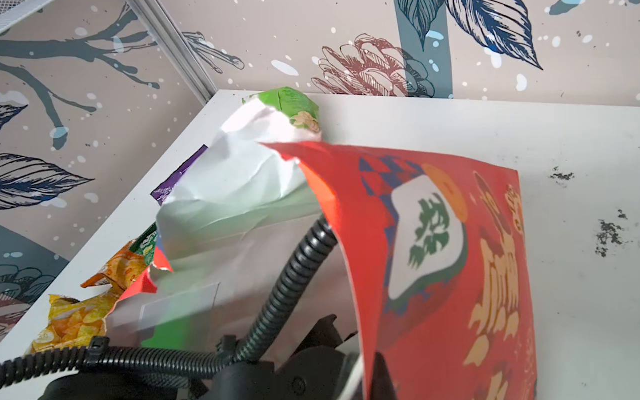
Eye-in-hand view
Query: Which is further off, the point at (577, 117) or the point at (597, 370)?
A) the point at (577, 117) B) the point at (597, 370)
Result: A
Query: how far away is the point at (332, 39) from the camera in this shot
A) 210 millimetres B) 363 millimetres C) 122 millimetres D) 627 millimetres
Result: D
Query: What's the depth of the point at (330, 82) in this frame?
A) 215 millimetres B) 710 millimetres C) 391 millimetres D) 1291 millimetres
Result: B
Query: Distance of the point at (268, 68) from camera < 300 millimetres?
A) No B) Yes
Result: A
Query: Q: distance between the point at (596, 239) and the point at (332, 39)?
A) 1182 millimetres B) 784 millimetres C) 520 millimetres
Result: C
